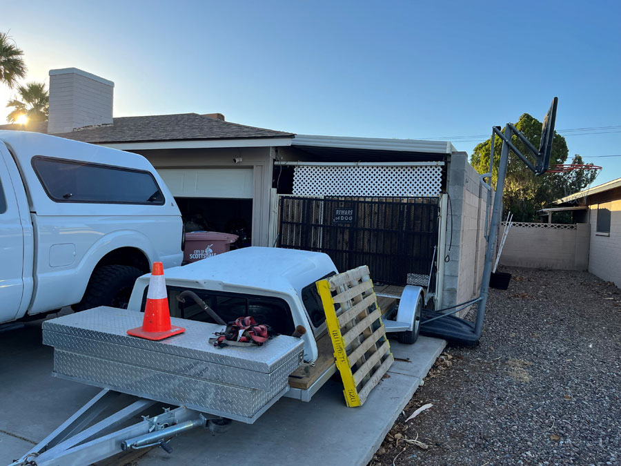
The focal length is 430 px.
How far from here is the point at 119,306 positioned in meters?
4.74

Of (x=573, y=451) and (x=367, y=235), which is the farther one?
(x=367, y=235)

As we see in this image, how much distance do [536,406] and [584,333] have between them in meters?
3.88

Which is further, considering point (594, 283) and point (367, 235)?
point (594, 283)

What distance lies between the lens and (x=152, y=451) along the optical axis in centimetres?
308

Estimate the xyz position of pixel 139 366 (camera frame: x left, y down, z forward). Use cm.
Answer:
(116, 90, 291)

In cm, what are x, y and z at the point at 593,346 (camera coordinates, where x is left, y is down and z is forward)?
(-437, 175, 662)

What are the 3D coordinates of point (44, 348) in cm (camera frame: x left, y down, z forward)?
(307, 134, 495)

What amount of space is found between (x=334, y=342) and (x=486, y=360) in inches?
126

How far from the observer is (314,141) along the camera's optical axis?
7352 millimetres

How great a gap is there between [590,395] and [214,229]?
9085 millimetres

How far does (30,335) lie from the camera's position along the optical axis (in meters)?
5.38

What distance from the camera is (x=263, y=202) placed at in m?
8.20

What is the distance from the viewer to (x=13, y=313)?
3.71 metres

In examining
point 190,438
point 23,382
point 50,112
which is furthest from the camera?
point 50,112

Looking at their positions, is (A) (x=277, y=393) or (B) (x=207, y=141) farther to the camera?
(B) (x=207, y=141)

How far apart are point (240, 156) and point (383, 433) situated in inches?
240

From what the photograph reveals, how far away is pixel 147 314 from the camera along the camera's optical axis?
119 inches

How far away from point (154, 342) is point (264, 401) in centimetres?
83

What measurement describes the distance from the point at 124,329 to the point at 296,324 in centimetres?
126

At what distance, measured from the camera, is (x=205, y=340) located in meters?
2.92

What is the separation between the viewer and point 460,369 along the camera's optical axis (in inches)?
211

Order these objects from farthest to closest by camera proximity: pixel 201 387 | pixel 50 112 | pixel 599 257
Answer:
pixel 599 257, pixel 50 112, pixel 201 387
